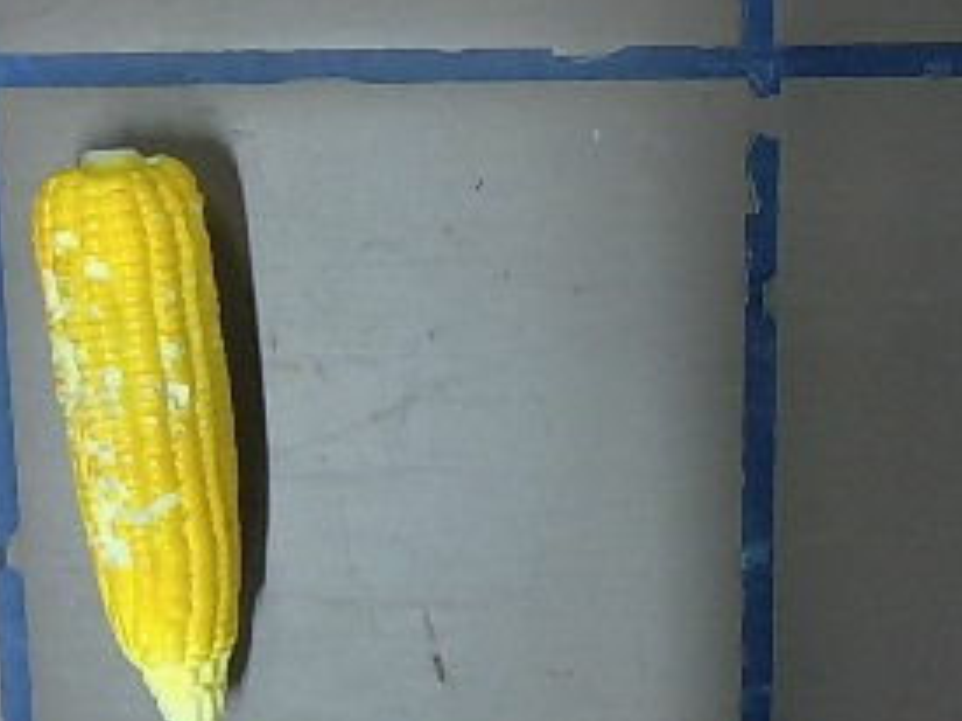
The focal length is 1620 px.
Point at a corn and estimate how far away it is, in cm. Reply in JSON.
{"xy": [120, 250], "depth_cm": 45.4}
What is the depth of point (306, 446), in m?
0.511
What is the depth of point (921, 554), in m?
0.513
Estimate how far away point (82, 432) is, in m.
0.467
